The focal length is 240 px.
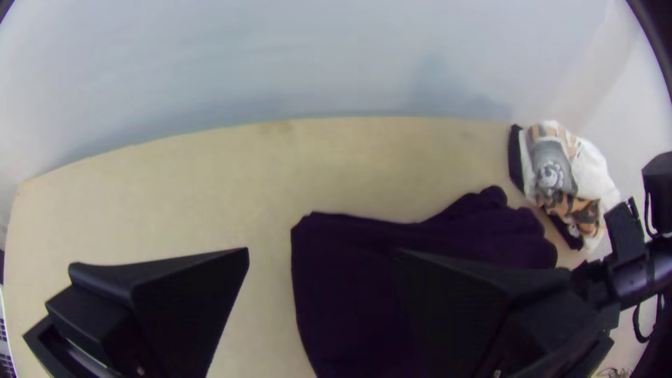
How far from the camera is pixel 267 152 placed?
27.6 cm

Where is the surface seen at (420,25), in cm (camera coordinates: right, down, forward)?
(13.9, -23.1, 25.0)

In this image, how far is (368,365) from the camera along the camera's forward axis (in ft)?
0.556

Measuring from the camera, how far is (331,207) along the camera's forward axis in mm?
252

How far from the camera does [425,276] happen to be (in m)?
0.076

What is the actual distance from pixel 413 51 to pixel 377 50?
61 mm

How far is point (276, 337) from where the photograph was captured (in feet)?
0.601

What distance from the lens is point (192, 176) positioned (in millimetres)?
249

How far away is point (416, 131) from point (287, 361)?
33.2cm

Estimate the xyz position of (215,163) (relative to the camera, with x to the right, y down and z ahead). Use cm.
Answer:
(-11.9, -3.5, 26.0)

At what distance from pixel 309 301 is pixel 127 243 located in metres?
0.204

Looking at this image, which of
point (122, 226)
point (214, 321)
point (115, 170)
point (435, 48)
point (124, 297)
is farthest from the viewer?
point (435, 48)

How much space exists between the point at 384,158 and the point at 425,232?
11.6 cm

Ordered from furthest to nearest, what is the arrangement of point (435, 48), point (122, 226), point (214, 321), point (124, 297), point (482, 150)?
1. point (482, 150)
2. point (435, 48)
3. point (122, 226)
4. point (214, 321)
5. point (124, 297)

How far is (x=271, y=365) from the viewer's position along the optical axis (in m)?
0.170

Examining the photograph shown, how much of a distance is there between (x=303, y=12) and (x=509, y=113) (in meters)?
0.618

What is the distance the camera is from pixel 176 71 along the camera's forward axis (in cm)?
22.3

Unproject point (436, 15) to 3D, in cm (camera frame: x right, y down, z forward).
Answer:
(16.2, -24.6, 23.5)

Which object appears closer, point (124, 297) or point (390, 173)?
point (124, 297)

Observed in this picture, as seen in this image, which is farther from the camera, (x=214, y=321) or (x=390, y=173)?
(x=390, y=173)

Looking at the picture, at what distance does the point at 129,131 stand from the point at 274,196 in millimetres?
244

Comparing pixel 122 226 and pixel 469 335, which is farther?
pixel 122 226

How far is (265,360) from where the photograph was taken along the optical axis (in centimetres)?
17.1
